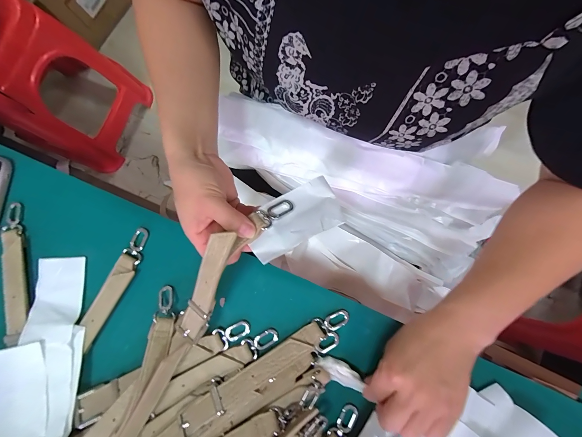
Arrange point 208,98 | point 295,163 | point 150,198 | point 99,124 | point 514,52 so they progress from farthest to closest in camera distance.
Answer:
point 99,124
point 150,198
point 295,163
point 208,98
point 514,52

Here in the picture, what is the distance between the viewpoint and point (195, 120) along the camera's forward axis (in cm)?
28.4

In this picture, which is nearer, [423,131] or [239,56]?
[423,131]

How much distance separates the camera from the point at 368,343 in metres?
0.32

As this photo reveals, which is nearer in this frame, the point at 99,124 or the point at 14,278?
the point at 14,278

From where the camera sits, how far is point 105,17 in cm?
114.3

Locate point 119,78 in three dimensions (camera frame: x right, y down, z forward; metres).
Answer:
(-0.645, -0.524, 1.000)

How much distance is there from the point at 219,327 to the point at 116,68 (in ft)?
3.70

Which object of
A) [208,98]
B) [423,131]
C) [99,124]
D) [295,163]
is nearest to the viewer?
[423,131]

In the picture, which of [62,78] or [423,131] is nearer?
[423,131]

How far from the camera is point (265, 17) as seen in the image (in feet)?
0.69

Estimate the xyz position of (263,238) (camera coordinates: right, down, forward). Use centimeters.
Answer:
(-2.7, 1.9, 25.5)

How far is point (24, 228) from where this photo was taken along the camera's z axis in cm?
35.1

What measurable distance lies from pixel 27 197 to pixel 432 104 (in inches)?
19.59

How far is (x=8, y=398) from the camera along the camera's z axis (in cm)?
30.0

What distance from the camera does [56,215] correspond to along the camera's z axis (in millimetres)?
361

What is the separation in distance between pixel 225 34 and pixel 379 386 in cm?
38.1

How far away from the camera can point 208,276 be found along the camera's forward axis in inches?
10.06

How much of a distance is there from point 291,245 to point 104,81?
61.28 inches

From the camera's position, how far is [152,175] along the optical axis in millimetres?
1126

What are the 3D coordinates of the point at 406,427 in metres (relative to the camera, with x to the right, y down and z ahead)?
(0.102, 0.184, 0.235)

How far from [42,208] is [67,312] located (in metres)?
0.15

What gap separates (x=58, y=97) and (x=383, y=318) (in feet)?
5.03
